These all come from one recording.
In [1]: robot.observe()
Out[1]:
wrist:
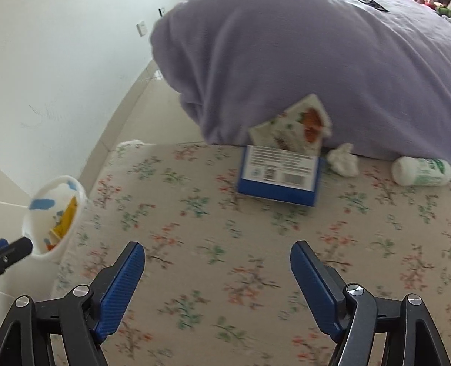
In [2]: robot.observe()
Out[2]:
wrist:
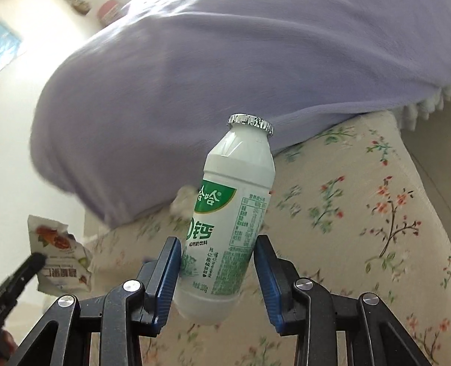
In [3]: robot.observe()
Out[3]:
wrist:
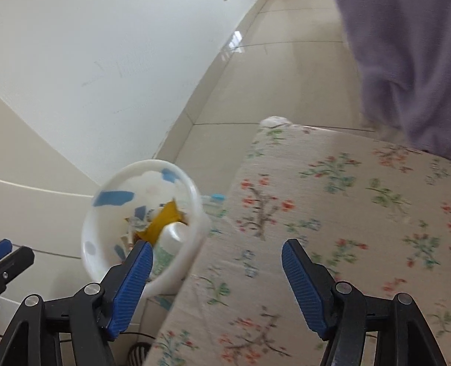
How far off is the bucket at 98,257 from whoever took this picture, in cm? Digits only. 28.0
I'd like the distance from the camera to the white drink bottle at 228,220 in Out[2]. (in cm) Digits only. 10.1
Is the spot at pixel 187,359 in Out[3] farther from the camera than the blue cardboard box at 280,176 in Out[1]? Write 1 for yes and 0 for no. 0
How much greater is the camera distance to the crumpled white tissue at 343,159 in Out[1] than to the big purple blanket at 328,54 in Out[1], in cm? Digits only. 4.6
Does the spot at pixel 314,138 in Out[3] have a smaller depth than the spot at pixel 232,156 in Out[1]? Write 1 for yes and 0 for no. 1
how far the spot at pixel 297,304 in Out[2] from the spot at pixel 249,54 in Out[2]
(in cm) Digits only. 20.4
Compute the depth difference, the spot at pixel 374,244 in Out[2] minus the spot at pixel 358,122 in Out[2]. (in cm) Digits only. -5.2
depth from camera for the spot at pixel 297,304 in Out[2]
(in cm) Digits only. 7.1
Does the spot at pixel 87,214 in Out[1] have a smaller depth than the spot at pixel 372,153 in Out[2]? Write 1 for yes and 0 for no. 0
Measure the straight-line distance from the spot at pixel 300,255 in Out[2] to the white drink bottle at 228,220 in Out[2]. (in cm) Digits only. 11.9
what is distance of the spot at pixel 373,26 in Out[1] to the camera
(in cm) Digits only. 21.2
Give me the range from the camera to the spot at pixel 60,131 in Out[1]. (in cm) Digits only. 63.3
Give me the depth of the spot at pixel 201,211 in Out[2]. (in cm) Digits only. 10.5
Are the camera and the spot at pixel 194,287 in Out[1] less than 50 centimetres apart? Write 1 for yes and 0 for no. 1
